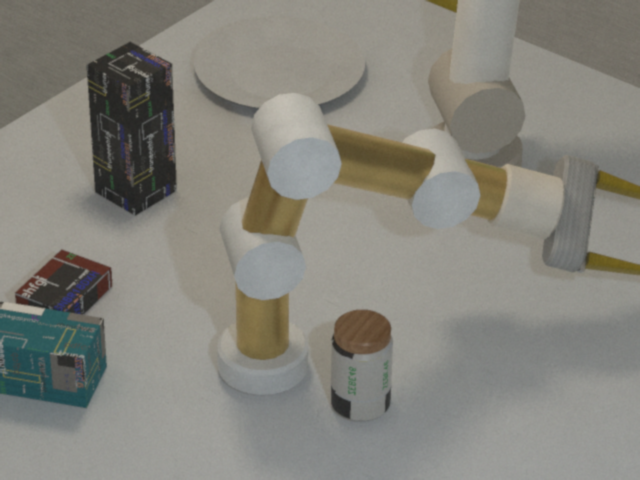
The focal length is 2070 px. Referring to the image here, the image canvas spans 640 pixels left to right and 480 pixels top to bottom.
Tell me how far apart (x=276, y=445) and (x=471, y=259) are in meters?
0.385

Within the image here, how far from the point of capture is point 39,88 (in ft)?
14.338

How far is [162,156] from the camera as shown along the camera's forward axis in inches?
95.96

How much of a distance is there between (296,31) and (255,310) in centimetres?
70.4

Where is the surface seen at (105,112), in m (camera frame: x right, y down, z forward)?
(-0.248, -0.148, 2.391)

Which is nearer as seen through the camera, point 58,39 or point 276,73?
point 276,73

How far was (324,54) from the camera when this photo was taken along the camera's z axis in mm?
2725

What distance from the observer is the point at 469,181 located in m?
2.165

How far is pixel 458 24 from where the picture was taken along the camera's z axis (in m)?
2.402

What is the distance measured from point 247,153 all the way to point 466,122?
0.291m

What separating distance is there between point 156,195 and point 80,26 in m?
2.177

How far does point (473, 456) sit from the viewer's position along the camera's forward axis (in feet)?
6.975

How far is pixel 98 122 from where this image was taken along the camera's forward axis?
2410 millimetres

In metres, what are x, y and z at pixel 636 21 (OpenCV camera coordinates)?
(0.707, -0.488, 4.615)

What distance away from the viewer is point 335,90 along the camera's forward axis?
2642mm

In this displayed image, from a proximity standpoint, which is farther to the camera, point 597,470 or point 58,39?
point 58,39

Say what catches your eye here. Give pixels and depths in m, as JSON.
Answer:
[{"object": "plate", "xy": [279, 61], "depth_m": 2.714}, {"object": "jar", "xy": [361, 365], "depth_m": 2.112}]

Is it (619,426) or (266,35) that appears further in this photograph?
(266,35)
